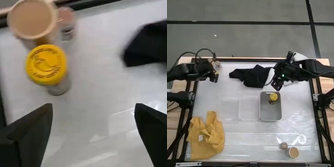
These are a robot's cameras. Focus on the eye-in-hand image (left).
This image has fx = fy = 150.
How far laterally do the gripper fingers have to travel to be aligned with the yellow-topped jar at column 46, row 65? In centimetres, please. Left 5.1 centimetres
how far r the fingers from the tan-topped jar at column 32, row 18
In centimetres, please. 14.3 centimetres
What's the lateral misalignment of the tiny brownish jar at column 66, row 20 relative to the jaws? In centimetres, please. Left 3.7 centimetres
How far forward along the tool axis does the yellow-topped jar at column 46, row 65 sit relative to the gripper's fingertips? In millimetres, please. 72 millimetres
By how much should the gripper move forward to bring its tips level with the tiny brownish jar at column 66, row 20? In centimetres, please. 17.8 centimetres
